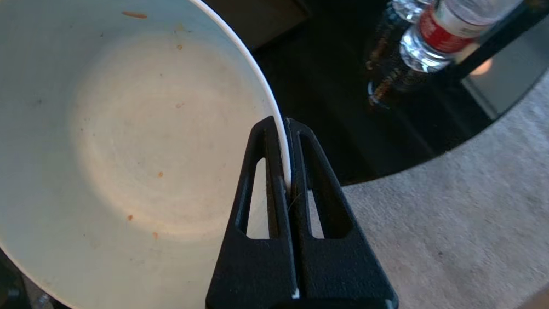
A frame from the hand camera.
- direct distance the surface at [390, 206]–the surface at [249, 35]: 59 cm
- the surface at [493, 50] camera range: 48 cm
- sensor-to-surface at [396, 69] distance: 46 cm
- the surface at [390, 206] or the surface at [249, 35] in front: The surface at [249, 35]
- the surface at [339, 116] depth: 45 cm
- sensor-to-surface at [264, 43] distance: 45 cm
